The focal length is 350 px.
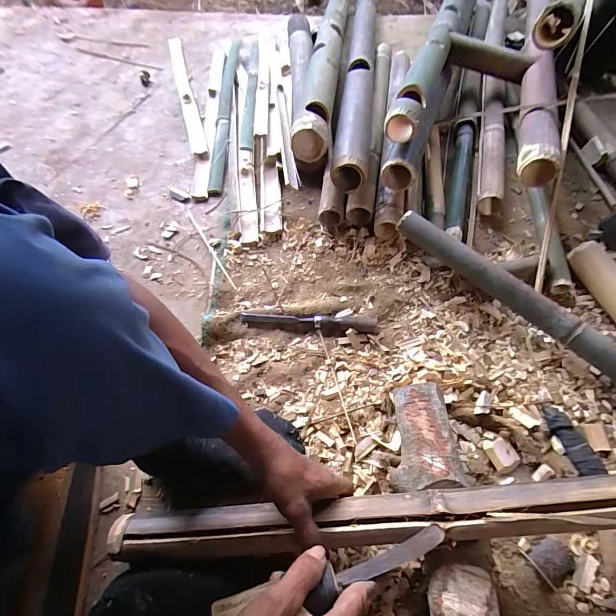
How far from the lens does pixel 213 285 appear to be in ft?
2.245

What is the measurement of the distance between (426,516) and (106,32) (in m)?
1.664

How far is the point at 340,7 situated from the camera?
1070 mm

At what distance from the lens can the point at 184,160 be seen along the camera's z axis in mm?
874

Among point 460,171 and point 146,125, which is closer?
point 460,171

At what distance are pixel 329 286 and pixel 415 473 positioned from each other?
35.4 centimetres

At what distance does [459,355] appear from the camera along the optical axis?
0.585 m

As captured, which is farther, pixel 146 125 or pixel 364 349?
pixel 146 125

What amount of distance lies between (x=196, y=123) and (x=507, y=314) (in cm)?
86.8

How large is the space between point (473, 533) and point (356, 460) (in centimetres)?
17.3

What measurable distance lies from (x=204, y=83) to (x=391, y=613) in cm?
127.2

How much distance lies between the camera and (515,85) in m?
0.831

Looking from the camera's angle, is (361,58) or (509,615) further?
(361,58)

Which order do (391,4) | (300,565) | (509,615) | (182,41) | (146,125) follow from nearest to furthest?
(300,565) < (509,615) < (146,125) < (182,41) < (391,4)

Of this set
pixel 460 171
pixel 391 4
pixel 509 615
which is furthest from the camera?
pixel 391 4

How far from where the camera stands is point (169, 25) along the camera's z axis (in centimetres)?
120.1

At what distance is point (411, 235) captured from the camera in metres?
0.644

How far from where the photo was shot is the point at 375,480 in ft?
1.629

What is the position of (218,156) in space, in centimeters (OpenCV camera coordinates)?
(-21.4, -35.9, 85.3)

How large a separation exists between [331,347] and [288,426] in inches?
6.07

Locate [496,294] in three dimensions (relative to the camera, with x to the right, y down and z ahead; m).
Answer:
(0.318, -0.022, 0.597)

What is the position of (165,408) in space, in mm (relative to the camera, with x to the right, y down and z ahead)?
(-104, 73, 255)

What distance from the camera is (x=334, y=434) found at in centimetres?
53.4
